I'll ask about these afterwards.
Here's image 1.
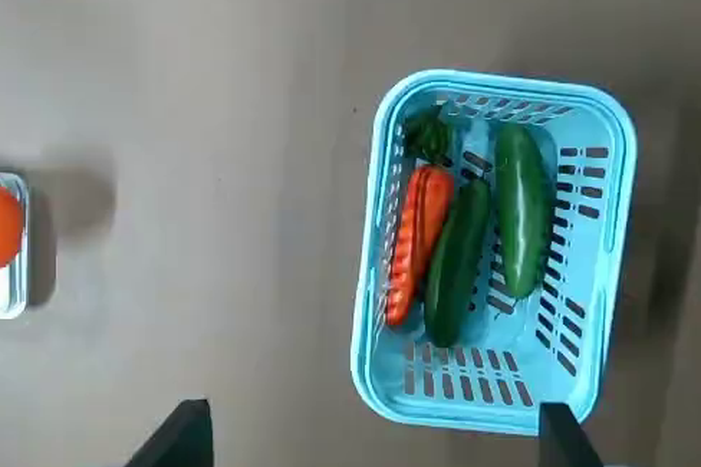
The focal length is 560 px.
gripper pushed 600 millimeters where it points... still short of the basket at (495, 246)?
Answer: nope
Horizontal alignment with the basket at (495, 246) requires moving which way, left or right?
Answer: right
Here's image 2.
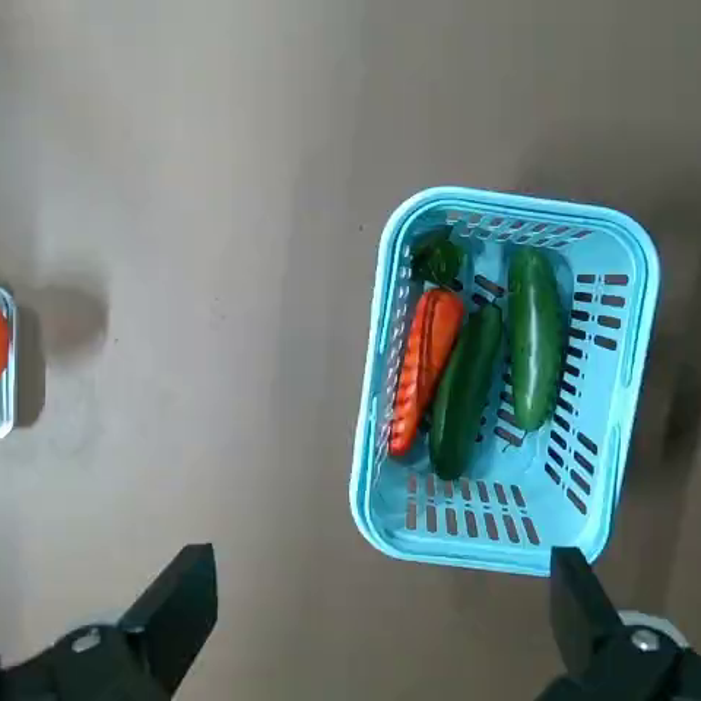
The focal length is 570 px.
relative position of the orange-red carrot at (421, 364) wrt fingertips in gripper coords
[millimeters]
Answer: 10 right, 2 up and 367 forward
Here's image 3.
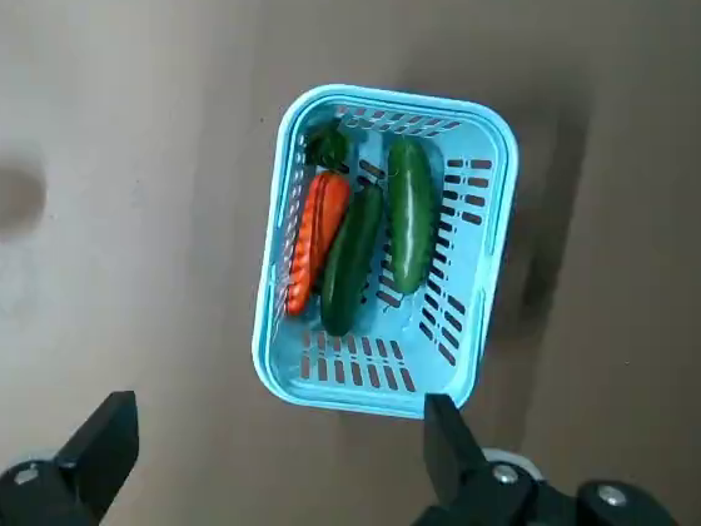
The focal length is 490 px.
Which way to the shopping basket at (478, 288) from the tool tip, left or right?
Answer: right
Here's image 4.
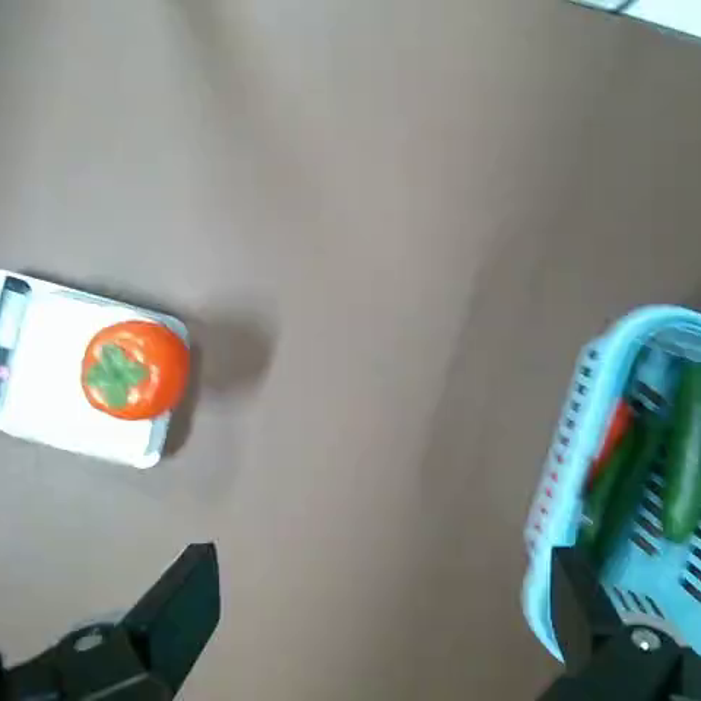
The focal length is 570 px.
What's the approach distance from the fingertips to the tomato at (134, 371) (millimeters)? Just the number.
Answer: 299
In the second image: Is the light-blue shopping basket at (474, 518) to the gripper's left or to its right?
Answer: right
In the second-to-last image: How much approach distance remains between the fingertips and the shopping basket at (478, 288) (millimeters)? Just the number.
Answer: 269
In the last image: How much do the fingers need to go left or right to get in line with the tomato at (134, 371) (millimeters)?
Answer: 223 left
